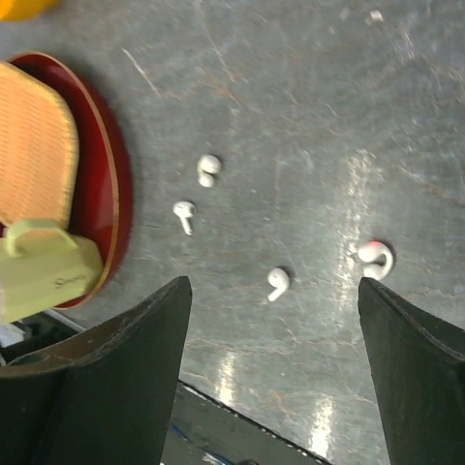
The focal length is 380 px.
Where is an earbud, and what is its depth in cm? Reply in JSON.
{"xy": [208, 167], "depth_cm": 32.5}
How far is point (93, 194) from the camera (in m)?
0.431
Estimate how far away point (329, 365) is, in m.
0.308
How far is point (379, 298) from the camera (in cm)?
12.0
